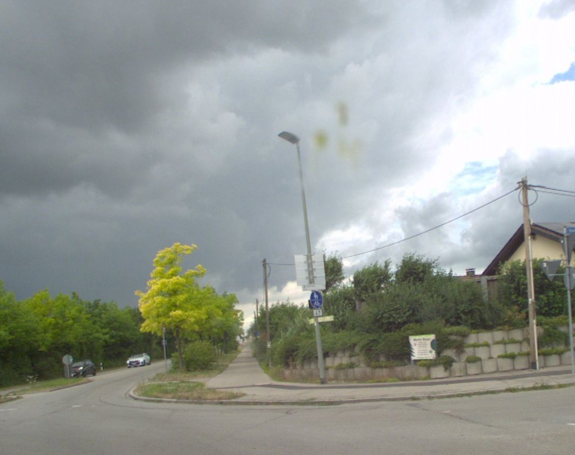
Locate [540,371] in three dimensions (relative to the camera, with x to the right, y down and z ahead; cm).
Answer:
(690, 376, 1257)

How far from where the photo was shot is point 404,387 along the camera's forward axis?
479 inches

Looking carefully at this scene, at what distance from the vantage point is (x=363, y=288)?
18416 mm

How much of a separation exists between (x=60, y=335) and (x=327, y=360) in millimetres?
41234

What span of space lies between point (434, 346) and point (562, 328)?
4.03 m

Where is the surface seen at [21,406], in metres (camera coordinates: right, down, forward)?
(-9.09, 6.05, 17.17)

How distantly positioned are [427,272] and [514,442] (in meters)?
11.5

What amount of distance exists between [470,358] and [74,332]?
40996 millimetres

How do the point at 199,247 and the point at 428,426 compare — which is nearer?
the point at 428,426

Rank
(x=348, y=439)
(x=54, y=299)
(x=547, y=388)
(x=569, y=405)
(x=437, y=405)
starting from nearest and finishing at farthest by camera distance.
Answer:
(x=348, y=439) < (x=569, y=405) < (x=437, y=405) < (x=547, y=388) < (x=54, y=299)

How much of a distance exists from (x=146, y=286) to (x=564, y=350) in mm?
23683

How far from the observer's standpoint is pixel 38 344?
44214 millimetres

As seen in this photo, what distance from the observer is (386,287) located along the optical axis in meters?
17.8

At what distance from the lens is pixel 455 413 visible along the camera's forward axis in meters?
8.33

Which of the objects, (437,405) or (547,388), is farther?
(547,388)

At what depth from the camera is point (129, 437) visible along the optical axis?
8.77 metres

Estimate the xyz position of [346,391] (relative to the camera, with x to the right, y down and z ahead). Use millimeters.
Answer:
(1583, 4185, 12510)

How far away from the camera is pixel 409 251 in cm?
1777

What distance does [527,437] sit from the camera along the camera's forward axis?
5995mm

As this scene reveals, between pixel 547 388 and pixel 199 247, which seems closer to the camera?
pixel 547 388

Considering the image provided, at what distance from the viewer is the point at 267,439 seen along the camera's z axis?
7.46 m

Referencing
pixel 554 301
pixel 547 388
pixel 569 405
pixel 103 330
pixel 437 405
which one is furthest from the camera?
pixel 103 330

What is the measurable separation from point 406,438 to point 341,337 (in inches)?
464
